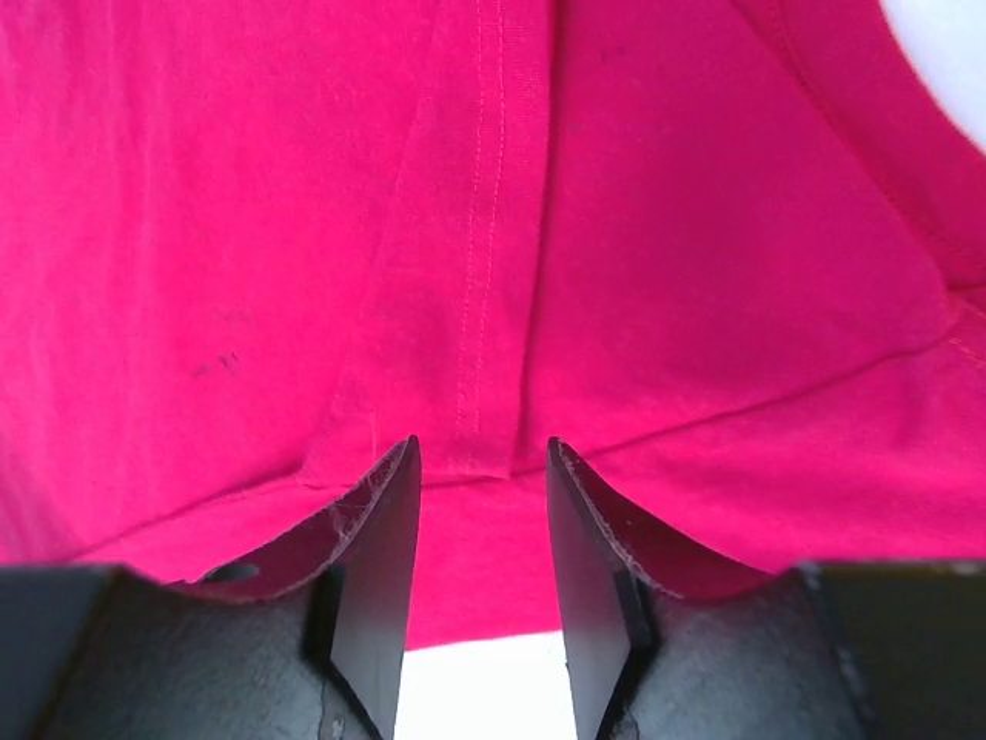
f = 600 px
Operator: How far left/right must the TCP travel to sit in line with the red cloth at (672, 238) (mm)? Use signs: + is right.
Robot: 50
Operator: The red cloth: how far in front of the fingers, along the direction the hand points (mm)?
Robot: 47
